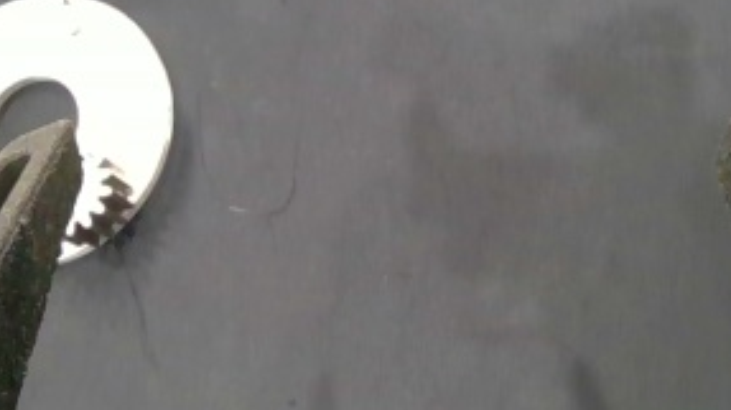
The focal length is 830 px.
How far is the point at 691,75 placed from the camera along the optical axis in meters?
0.361

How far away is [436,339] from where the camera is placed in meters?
0.348

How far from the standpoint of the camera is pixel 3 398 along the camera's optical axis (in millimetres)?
92

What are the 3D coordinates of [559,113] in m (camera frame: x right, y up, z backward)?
(0.084, 0.040, -0.365)

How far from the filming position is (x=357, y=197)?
36.7cm

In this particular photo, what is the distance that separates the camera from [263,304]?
0.360 metres

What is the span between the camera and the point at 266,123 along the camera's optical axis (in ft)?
1.249

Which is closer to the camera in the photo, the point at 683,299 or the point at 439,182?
the point at 683,299

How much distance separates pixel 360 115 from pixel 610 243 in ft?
0.397

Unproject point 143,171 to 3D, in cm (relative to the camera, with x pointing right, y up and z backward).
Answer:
(-10.3, 1.5, -37.8)

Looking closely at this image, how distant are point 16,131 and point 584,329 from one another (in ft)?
0.920

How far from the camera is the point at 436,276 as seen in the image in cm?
35.4

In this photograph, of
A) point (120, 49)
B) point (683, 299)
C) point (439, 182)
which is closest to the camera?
point (683, 299)

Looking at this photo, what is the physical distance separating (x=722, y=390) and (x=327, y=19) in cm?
23.2

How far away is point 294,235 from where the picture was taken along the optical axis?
366 millimetres

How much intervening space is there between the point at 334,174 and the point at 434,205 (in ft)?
0.152

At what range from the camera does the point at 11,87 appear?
0.399 metres

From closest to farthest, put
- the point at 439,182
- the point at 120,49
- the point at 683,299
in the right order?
the point at 683,299 < the point at 439,182 < the point at 120,49

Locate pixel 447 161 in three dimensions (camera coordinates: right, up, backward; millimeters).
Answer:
(35, 19, -365)

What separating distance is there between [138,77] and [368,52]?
0.360ft

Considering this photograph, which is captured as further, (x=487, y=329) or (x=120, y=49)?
(x=120, y=49)

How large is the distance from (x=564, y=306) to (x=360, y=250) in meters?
0.088
